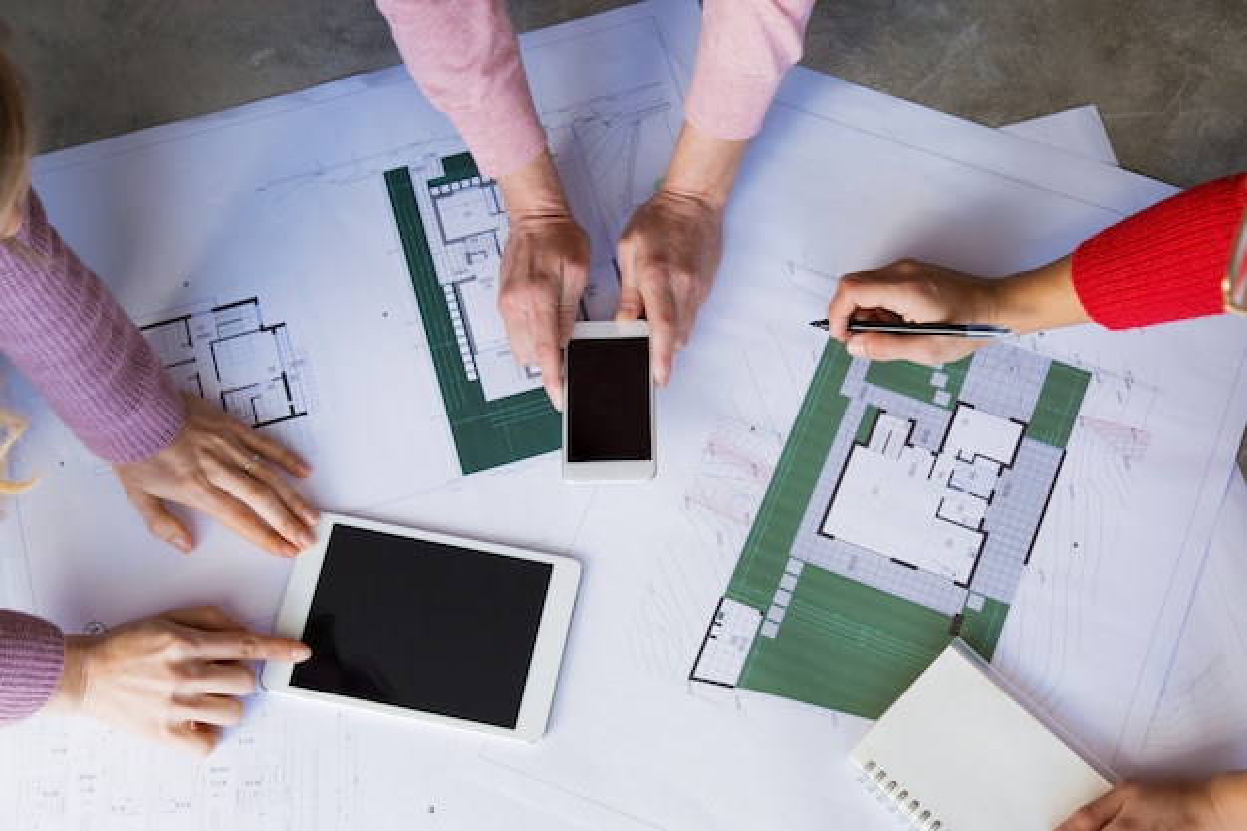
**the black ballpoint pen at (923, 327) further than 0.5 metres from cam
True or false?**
True.

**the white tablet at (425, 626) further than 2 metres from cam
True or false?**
False.

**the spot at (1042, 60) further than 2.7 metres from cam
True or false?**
False.

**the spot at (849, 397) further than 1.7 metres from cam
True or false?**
False.

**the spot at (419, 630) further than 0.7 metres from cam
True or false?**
True.

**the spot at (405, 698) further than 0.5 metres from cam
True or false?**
True.

